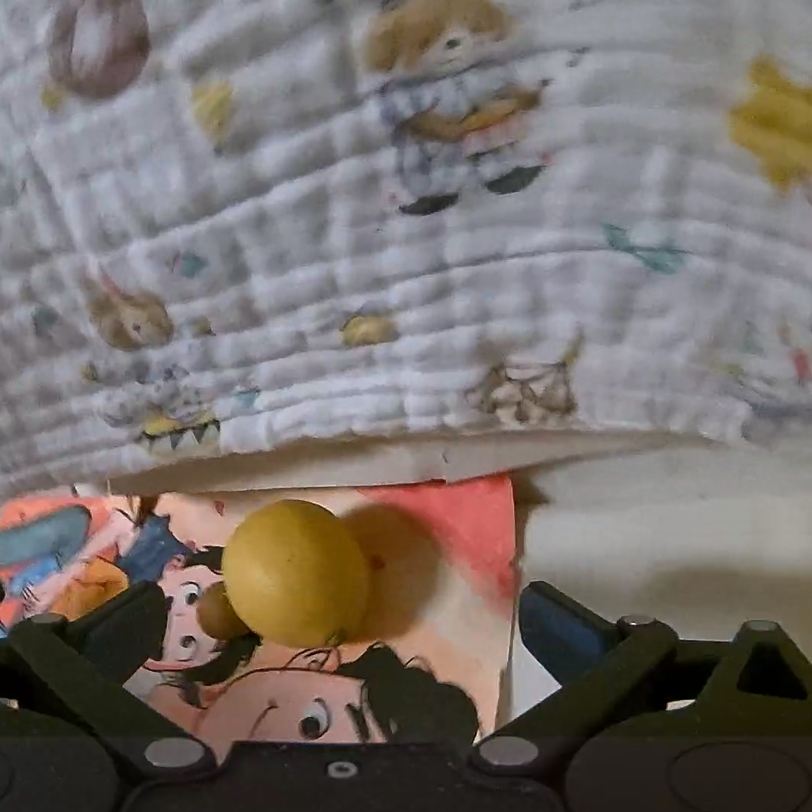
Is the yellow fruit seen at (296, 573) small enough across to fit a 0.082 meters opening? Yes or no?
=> yes
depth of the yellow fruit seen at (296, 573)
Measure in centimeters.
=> 20.3
